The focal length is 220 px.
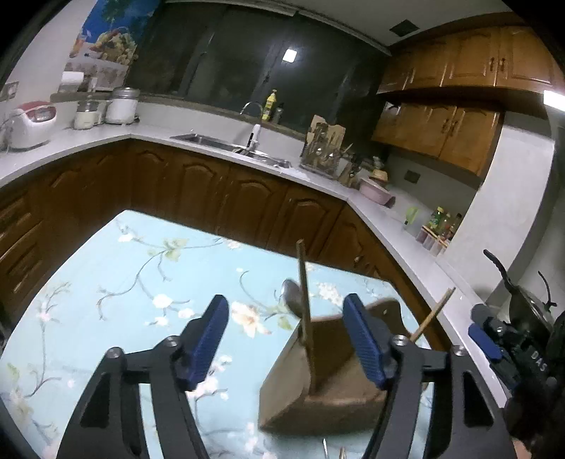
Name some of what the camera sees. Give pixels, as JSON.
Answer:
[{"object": "chopstick", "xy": [304, 311]}]

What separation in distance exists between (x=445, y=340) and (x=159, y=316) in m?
0.661

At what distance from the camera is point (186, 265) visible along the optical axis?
0.385 metres

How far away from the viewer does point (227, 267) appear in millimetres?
426

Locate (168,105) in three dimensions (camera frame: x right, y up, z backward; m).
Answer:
(-0.975, 1.118, -1.505)

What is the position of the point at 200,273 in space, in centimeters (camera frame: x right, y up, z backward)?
(-14.9, -6.7, -38.2)

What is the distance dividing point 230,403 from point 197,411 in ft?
0.134

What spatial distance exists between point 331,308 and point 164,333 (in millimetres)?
316

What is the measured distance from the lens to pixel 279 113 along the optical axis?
1706 millimetres

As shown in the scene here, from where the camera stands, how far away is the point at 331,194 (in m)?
1.421

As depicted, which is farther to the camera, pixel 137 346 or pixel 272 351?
pixel 272 351

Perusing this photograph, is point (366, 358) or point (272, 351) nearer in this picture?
point (366, 358)

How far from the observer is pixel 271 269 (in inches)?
18.81

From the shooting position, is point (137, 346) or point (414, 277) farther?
point (414, 277)

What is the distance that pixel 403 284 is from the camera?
727 millimetres

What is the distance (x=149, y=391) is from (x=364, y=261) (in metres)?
1.046

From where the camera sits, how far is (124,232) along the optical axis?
384 mm

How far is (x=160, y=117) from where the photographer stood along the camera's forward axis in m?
1.527
